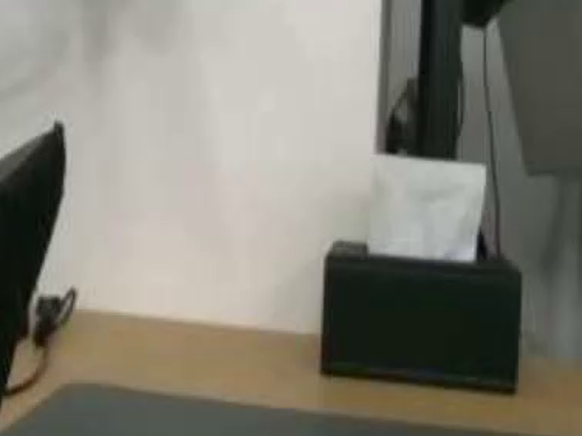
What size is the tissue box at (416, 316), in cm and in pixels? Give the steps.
Real span: about 19.7 cm
Edge pixels: (324, 307), (519, 327)
Span in the image = sqrt((519 - 324)^2 + (327 - 307)^2) = 196 px
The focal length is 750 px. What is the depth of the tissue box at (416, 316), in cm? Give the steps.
Distance from the camera = focal length * real span / span in the image = 750 * 19.7 / 196 = 75.4 cm
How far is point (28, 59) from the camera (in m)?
1.008
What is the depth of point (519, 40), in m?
2.140
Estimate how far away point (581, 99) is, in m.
1.998
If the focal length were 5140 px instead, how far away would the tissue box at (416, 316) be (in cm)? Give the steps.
Distance from the camera = focal length * real span / span in the image = 5140 * 19.7 / 196 = 516.6 cm
